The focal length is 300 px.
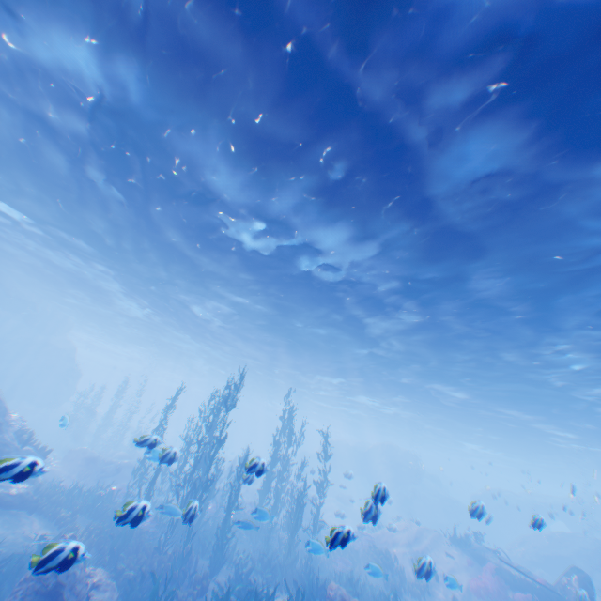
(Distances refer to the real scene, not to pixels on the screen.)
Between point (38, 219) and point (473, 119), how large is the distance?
65.3ft

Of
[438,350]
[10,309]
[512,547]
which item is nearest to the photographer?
[438,350]

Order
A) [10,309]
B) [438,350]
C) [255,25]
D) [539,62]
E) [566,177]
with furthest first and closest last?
[10,309] → [438,350] → [566,177] → [255,25] → [539,62]

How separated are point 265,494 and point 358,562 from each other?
7419 mm

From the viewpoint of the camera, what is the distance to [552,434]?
2673cm

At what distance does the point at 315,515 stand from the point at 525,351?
1358cm

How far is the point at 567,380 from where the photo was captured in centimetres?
1652

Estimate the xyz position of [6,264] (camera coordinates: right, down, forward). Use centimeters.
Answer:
(-2363, -290, 2412)

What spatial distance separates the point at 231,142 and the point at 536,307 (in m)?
12.5

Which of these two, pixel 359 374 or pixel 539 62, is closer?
pixel 539 62

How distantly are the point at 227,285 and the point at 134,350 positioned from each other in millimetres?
36386

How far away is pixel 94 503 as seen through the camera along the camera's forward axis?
47.2 ft

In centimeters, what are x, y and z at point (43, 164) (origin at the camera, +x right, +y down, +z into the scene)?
(-998, -527, 1168)

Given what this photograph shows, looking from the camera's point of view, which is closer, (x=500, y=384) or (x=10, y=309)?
(x=500, y=384)

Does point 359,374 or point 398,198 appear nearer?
point 398,198

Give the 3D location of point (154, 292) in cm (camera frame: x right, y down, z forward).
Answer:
(-1022, -56, 2103)

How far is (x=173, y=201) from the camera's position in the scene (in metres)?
11.6

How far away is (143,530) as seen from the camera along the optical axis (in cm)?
1377

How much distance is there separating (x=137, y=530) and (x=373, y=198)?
703 inches

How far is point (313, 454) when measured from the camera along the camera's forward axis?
44.3m

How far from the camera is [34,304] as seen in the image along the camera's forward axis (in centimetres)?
2955

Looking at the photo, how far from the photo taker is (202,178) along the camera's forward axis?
10148 millimetres

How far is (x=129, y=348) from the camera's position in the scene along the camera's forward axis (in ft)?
149
